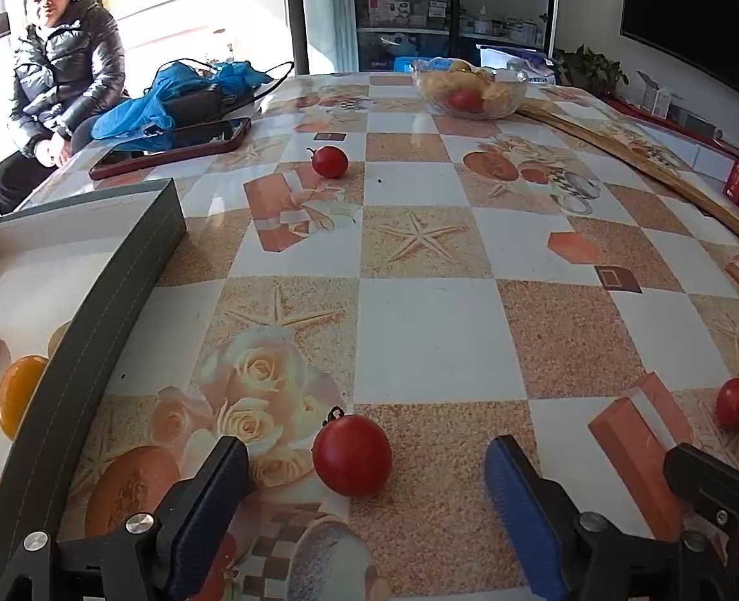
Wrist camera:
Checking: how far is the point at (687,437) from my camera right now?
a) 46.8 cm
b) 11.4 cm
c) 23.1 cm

b

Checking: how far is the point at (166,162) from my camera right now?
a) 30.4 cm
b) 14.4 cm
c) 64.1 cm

a

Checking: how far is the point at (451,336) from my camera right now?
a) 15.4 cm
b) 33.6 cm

a

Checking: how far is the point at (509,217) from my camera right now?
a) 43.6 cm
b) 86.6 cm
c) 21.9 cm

c

